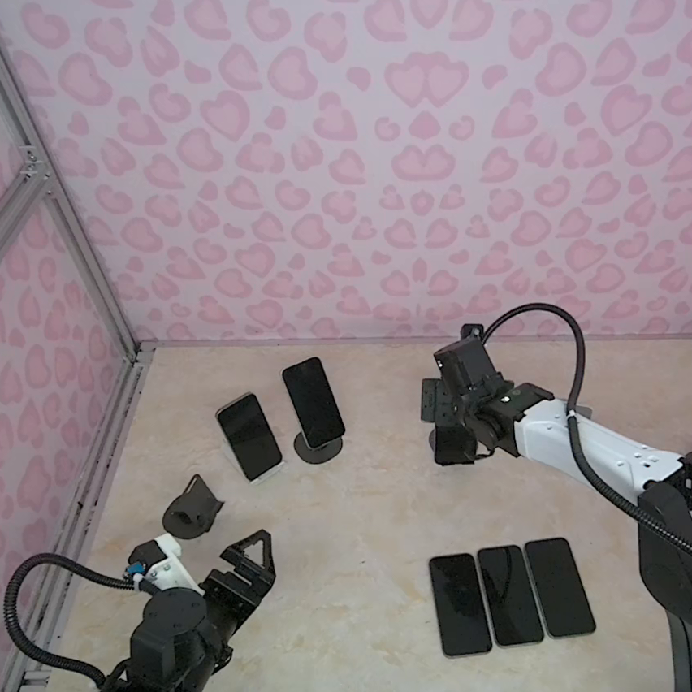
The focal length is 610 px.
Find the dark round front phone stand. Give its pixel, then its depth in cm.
(192, 515), 92.2 cm
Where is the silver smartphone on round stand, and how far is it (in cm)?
(314, 404), 98.7 cm
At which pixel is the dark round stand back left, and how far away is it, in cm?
(318, 454), 104.9 cm
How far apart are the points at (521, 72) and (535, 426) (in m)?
0.549
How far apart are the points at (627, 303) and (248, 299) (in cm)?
74.5
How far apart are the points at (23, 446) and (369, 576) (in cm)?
56.6
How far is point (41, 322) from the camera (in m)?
0.978
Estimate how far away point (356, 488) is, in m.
1.019
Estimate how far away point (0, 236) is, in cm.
81.7
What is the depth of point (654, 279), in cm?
115.9
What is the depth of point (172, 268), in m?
1.119
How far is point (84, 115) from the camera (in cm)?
90.7
